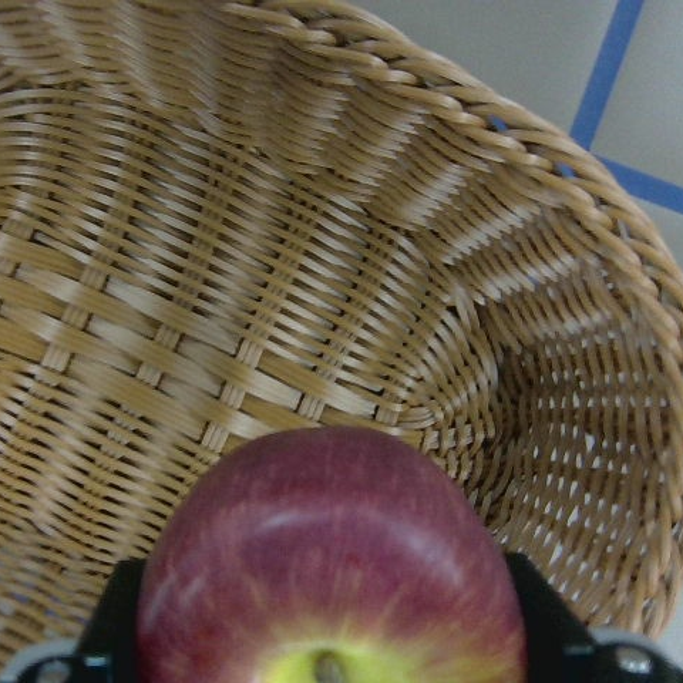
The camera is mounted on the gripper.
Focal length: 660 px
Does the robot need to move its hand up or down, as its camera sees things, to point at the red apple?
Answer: up
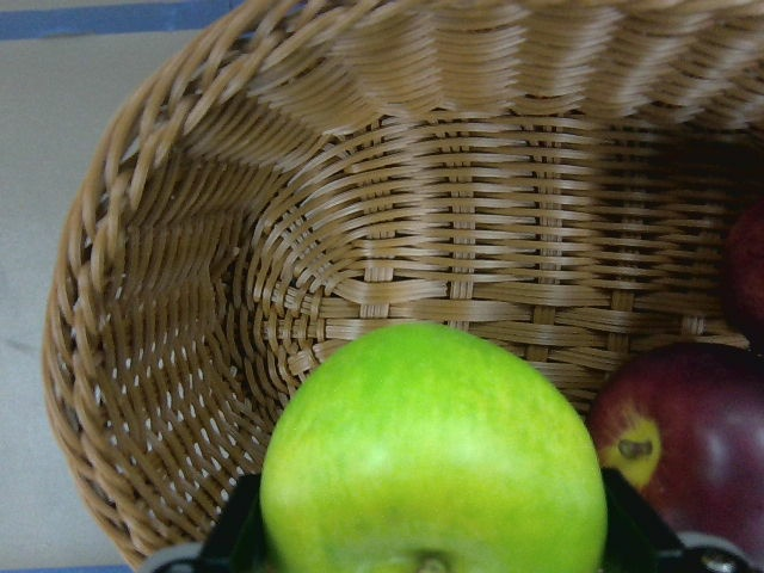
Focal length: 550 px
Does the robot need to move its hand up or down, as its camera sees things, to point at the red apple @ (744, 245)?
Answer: up
